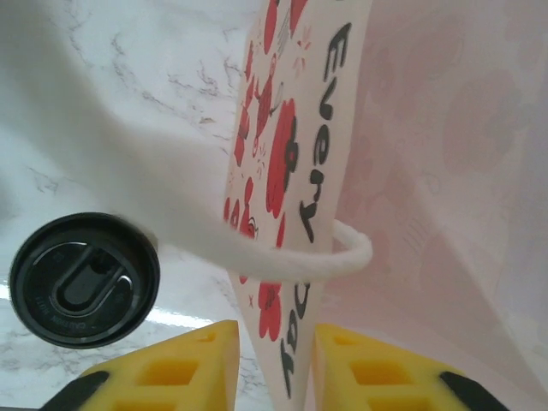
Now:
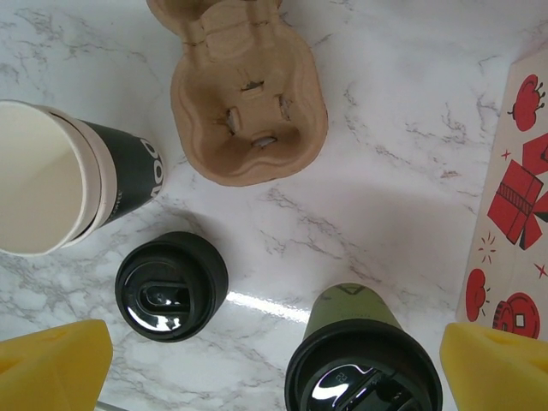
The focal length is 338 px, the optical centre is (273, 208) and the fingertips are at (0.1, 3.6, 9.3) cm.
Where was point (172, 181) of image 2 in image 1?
out of view
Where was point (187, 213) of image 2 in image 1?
out of view
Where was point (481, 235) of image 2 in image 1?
[230, 170]
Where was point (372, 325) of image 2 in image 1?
[96, 215]
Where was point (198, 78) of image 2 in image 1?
out of view
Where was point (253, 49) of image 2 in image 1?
out of view
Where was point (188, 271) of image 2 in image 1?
out of view
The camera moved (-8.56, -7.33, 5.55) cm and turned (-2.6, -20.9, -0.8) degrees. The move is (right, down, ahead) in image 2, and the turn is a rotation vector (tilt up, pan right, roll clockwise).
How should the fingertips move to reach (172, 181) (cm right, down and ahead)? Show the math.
Match in image 1: out of view, so can't triangulate
Depth by eye ≈ 30.7 cm
Right of the camera = (x - centre x) × depth / focal length = (172 - 273) × 30.7 / 338 = -9.2 cm
Down from the camera = (y - centre y) × depth / focal length = (181 - 208) × 30.7 / 338 = -2.5 cm
Offset = (right, down, depth) - fingertips = (-9.2, -2.5, 30.7) - (0.1, 3.6, 9.3) = (-9.3, -6.1, 21.4) cm
Between the fingers? no
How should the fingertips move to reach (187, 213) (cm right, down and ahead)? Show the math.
Match in image 1: out of view, so can't triangulate
Depth by eye ≈ 30.9 cm
Right of the camera = (x - centre x) × depth / focal length = (187 - 273) × 30.9 / 338 = -7.9 cm
Down from the camera = (y - centre y) × depth / focal length = (213 - 208) × 30.9 / 338 = 0.5 cm
Offset = (right, down, depth) - fingertips = (-7.9, 0.5, 30.9) - (0.1, 3.6, 9.3) = (-8.0, -3.1, 21.6) cm
Between the fingers? no
